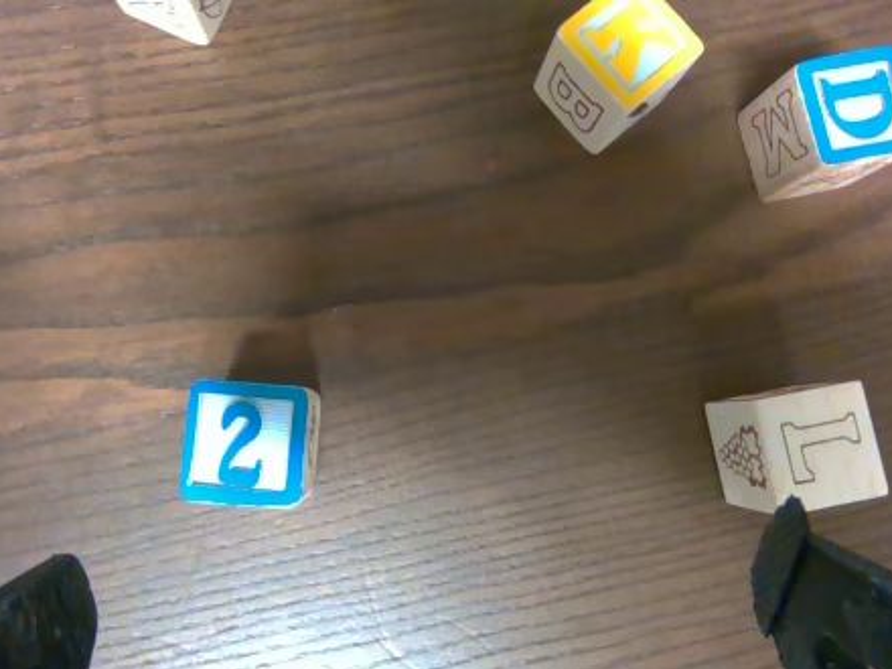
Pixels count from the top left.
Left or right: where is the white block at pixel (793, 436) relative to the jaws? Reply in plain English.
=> Relative to the gripper, the white block at pixel (793, 436) is on the right.
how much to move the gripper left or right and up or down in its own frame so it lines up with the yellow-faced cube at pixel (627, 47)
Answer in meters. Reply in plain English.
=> The sideways and vertical offset from the gripper's axis to the yellow-faced cube at pixel (627, 47) is 0.058 meters right and 0.075 meters up.
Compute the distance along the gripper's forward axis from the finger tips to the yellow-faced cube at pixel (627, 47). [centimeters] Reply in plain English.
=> Counting only the direction the gripper points, the yellow-faced cube at pixel (627, 47) is ahead of the jaw tips by 12.6 centimeters.
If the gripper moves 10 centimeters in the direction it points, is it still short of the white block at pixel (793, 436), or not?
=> No.
